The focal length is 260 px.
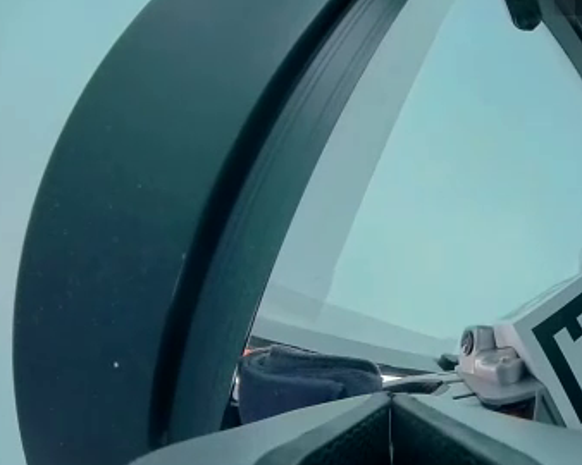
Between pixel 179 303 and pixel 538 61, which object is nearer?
pixel 179 303

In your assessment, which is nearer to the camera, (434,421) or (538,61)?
(434,421)

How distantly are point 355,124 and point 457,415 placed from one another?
330 mm

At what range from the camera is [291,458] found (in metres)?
0.057

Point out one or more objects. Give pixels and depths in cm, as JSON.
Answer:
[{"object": "cloth", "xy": [300, 384], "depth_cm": 12.6}]

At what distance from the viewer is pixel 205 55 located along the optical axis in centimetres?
11.5

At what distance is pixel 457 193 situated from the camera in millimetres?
348

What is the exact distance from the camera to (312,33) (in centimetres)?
13.4

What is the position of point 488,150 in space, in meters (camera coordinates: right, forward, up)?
(0.312, 0.343, 0.150)

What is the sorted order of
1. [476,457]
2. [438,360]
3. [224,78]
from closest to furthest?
[476,457] < [224,78] < [438,360]

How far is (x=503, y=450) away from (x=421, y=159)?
0.365 metres

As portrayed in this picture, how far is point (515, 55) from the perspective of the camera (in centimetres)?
32.0

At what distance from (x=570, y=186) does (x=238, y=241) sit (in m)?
0.693

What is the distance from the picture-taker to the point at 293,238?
13.05 inches

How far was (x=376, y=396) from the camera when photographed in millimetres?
86

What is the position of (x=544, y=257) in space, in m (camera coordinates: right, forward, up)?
(0.540, 0.384, -0.040)

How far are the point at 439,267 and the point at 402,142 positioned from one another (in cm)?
20.5

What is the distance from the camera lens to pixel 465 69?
0.321m
